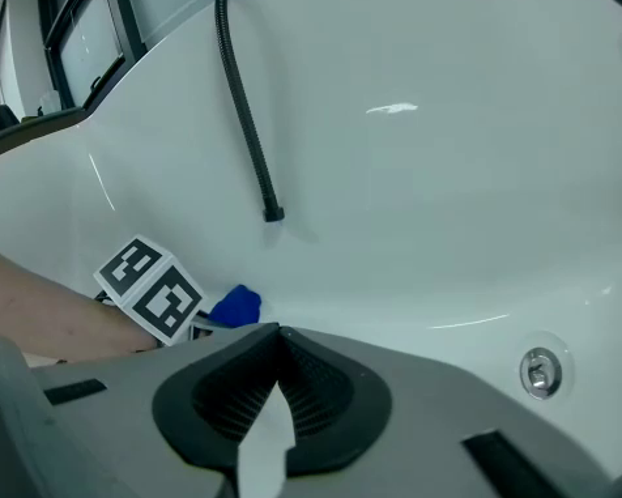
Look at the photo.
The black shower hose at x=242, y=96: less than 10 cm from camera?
No
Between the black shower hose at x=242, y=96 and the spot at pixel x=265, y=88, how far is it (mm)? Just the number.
28
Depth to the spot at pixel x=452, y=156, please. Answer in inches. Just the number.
6.3
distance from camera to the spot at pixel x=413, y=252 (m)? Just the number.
0.211
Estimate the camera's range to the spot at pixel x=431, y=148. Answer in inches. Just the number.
6.4
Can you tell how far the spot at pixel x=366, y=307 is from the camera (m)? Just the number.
0.260
